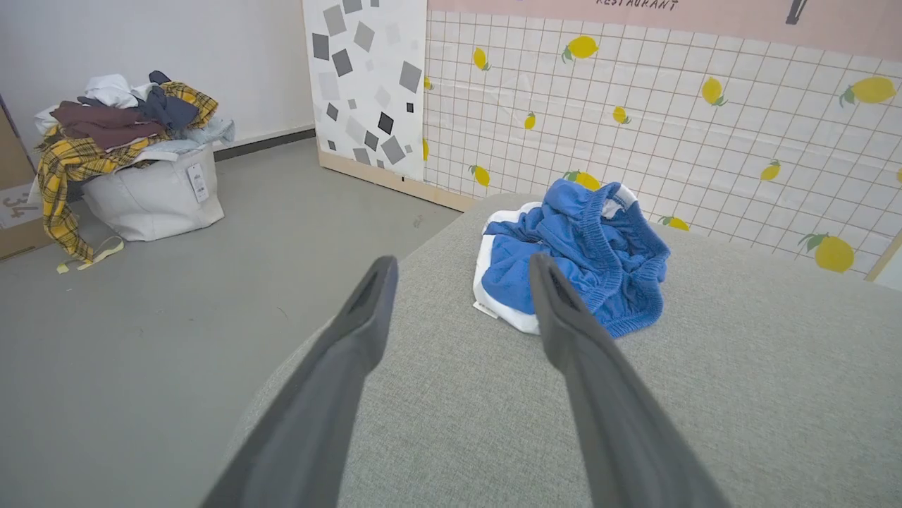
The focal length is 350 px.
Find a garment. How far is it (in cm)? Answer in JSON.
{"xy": [574, 250], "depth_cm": 30.9}
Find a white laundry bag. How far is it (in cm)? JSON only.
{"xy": [151, 194], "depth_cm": 94.7}
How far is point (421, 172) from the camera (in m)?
1.24
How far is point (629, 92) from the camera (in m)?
0.83
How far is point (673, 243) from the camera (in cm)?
42.4
